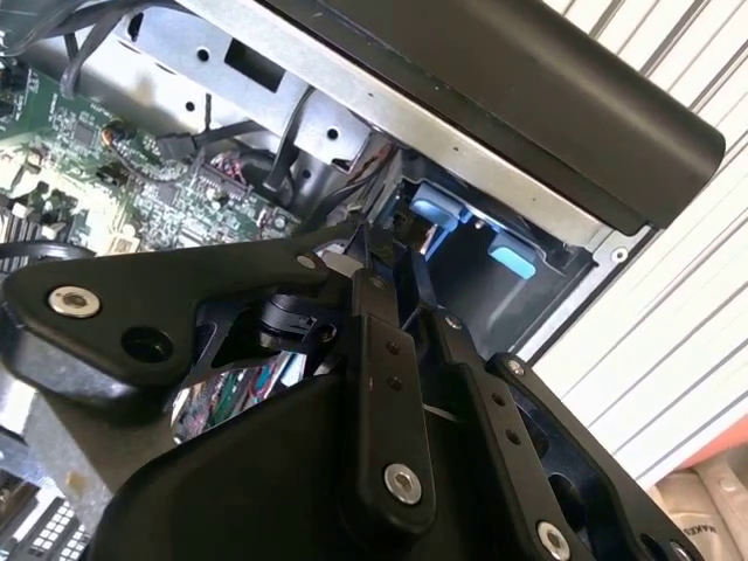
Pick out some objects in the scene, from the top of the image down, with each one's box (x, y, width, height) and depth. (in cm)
- black cable: [60, 8, 67, 91]; 13.9 cm
- black cable: [64, 33, 15, 27]; 16.7 cm
- green circuit board: [0, 68, 297, 184]; 28.6 cm
- black cable: [264, 85, 52, 106]; 20.5 cm
- black cable: [194, 120, 71, 27]; 26.1 cm
- blue plastic latch: [410, 183, 53, 50]; 14.8 cm
- blue plastic latch: [489, 231, 47, 48]; 15.2 cm
- beige shoe: [649, 471, 94, 90]; 53.2 cm

